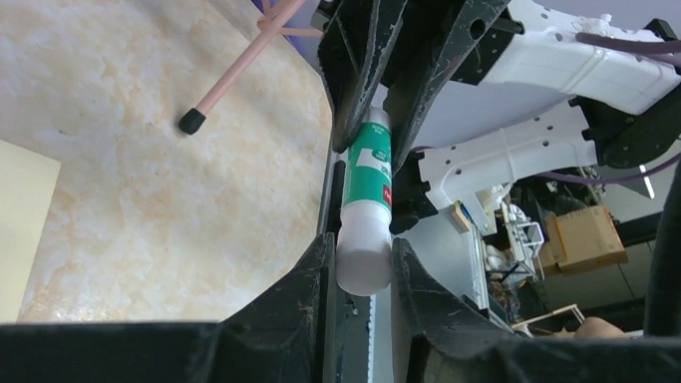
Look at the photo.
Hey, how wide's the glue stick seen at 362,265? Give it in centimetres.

1.8cm

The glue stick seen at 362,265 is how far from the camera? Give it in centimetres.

13.8cm

